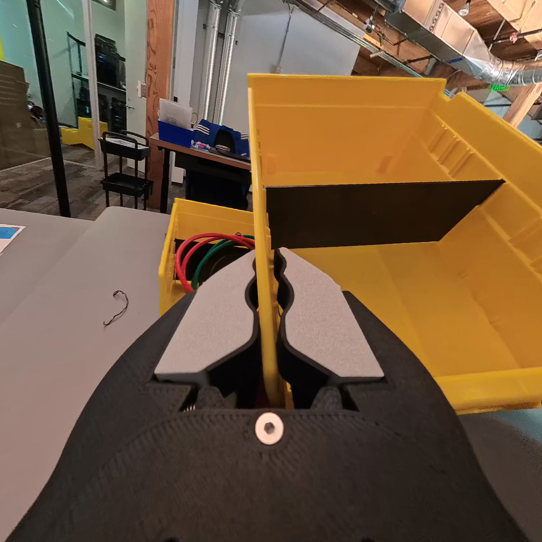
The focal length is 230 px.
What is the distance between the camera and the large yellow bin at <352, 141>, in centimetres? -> 27.8
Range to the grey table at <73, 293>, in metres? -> 0.302
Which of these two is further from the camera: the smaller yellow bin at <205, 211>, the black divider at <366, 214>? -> smaller yellow bin
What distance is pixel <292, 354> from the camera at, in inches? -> 2.7
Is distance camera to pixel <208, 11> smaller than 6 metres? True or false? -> true
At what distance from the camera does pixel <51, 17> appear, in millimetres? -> 3070
